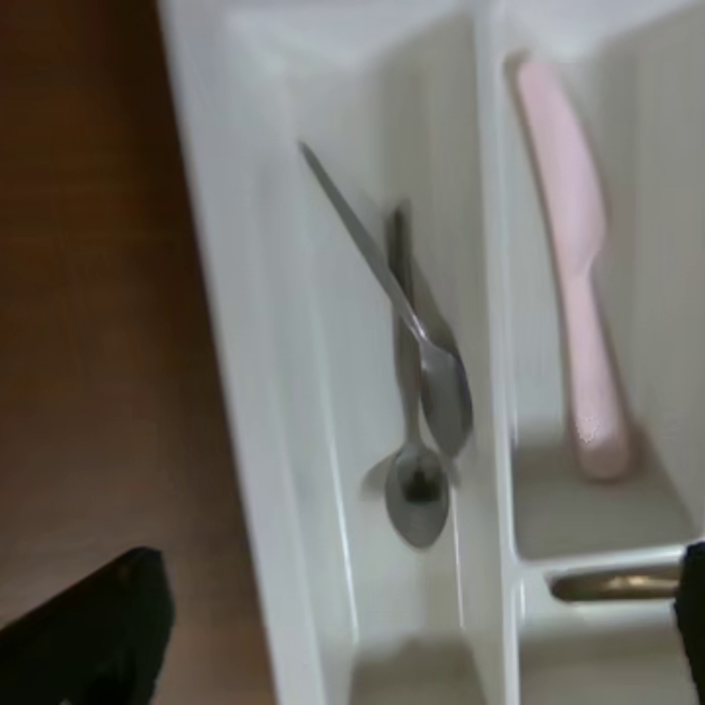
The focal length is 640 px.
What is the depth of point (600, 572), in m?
0.282
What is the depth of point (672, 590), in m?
0.290
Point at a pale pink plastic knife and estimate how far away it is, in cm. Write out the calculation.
Pixel: (572, 294)
Opposite edges: (543, 62), (614, 479)
Apparent span = sqrt((614 - 543)^2 + (479 - 62)^2) = 423 px
Actual span ≈ 17.4 cm
Depth = focal length * actual span / apparent span = 640 * 17.4 / 423 = 26.3 cm
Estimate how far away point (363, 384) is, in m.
0.267
